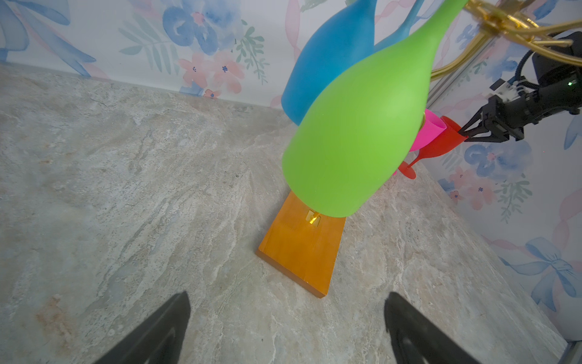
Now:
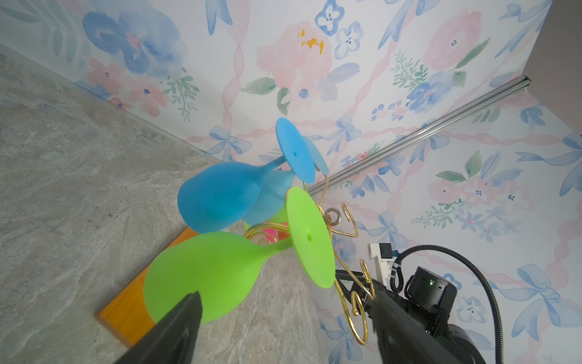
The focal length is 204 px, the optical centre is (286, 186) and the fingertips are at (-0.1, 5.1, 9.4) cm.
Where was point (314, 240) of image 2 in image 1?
out of view
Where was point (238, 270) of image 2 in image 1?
[407, 71]
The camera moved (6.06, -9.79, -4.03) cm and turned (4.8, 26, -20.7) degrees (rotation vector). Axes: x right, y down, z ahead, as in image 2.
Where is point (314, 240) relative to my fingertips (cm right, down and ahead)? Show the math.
In image 1: out of view, so can't triangulate
Depth by eye: about 16.3 cm
Right of the camera: about 2.2 cm
Down from the camera: about 4.0 cm
From the fingertips = (right, down, depth) - fingertips = (2.2, 4.0, 16.3) - (-0.1, 5.1, 9.4) = (2.3, -1.1, 6.9) cm
Between the fingers? no
